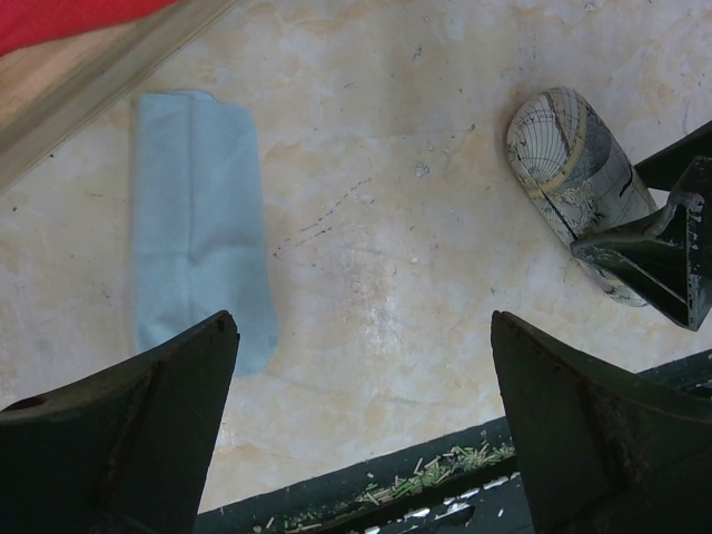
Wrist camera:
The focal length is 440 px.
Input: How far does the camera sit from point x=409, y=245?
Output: 0.253m.
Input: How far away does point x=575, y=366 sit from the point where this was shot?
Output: 0.096m.
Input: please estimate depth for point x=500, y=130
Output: 0.269m.
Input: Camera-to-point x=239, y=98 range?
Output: 0.213m.
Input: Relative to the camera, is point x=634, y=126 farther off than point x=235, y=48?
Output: Yep.
